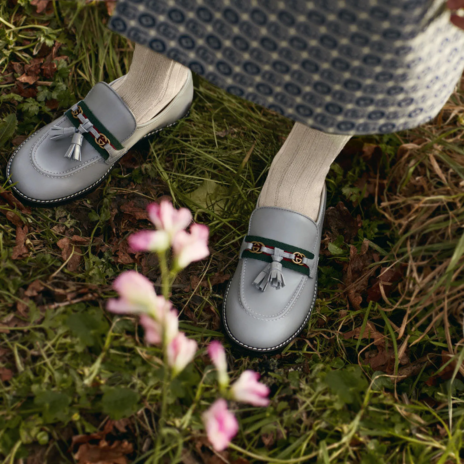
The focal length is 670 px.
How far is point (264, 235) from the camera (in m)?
0.761
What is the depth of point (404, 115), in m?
0.614
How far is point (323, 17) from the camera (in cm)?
55.8
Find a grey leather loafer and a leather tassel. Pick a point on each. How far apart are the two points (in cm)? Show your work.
Grey leather loafer: pixel (84, 145), depth ≈ 77.7 cm
Leather tassel: pixel (271, 273), depth ≈ 73.6 cm
Gap in the image plane ≈ 25.8 cm
Depth gap = 77.7 − 73.6 = 4.1 cm
Total distance = √(gap in the image plane² + depth gap²) = √(25.8² + 4.1²) = 26.1 cm
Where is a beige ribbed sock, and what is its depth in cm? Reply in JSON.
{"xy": [301, 169], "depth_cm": 75.3}
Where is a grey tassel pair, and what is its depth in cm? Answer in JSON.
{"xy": [75, 139], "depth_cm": 76.6}
